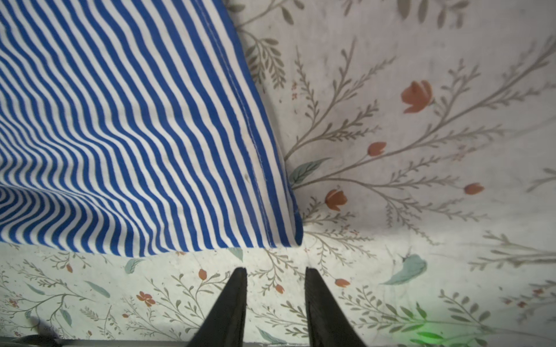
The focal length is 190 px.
The separation between the fingertips and the striped cloth at 141,165 measures one hundred five millimetres.
